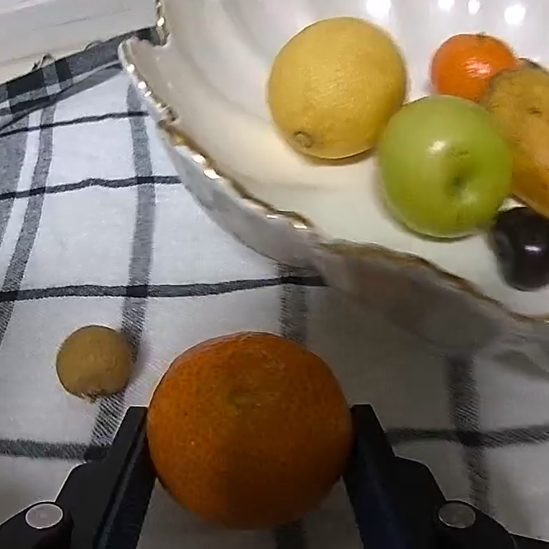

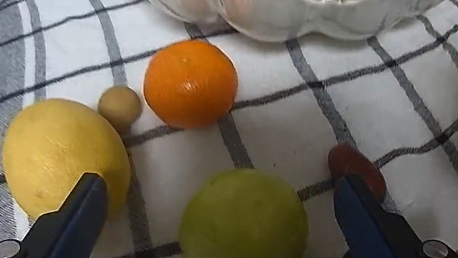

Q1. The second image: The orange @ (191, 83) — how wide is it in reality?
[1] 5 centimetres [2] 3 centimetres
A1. [1] 5 centimetres

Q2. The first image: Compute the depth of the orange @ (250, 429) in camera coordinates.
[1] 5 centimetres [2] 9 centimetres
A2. [2] 9 centimetres

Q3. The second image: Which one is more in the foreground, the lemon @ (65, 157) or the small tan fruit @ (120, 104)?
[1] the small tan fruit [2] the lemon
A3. [2] the lemon

